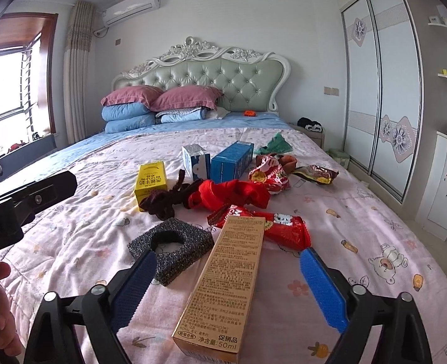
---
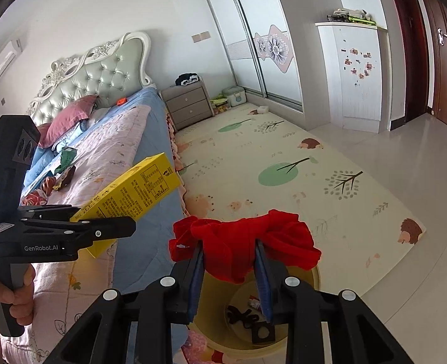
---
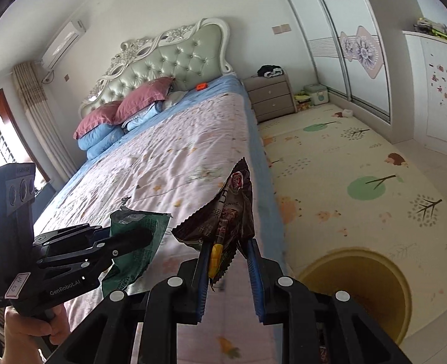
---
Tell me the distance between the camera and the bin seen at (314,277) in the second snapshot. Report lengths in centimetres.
I'd say 29.2 centimeters.

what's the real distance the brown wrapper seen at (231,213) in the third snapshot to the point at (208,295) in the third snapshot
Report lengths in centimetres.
They're about 7.2 centimeters apart.

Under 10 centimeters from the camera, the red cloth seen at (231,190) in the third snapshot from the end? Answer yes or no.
No.

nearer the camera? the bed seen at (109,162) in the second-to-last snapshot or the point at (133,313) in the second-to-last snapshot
The point at (133,313) in the second-to-last snapshot is nearer.

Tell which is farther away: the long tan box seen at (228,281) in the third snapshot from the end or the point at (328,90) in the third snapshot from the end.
The point at (328,90) in the third snapshot from the end, by depth.

